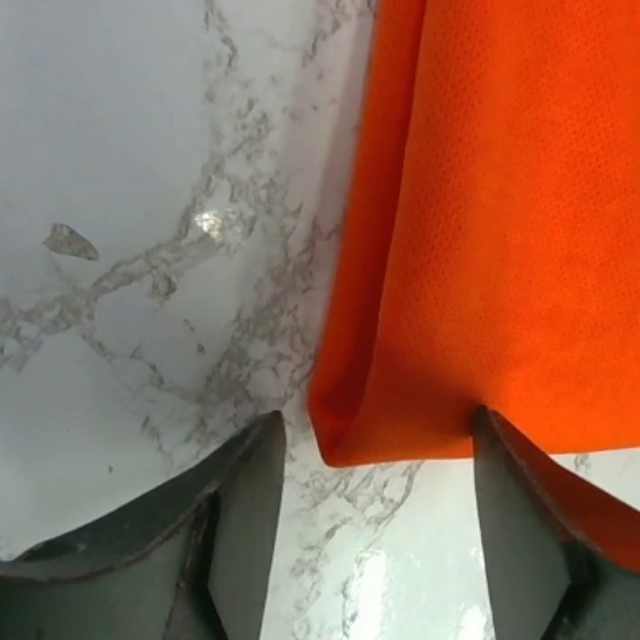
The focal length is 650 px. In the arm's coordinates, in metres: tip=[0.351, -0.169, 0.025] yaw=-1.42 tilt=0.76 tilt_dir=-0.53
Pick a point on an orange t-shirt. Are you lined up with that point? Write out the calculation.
Orange t-shirt: pixel (625, 162)
Going straight down, the gripper lands at: (361, 419)
Offset right in the image ≈ 0.079 m
Offset up in the image ≈ 0.058 m
Image right, in the arm's axes = (cos(yaw), sin(yaw)) = (cos(-1.42), sin(-1.42)) = (0.150, -0.989)
Image up, in the arm's axes = (-sin(yaw), cos(yaw)) = (0.989, 0.150)
Move = offset right × image right + offset up × image up = 0.079 × (0.150, -0.989) + 0.058 × (0.989, 0.150) = (0.069, -0.069) m
Target = tip + move = (0.351, -0.169) + (0.069, -0.069) = (0.420, -0.238) m
Length of the move = √(0.069² + (-0.069)²) = 0.098 m
Lined up (within 0.02 m)? 0.098 ≥ 0.02, so no
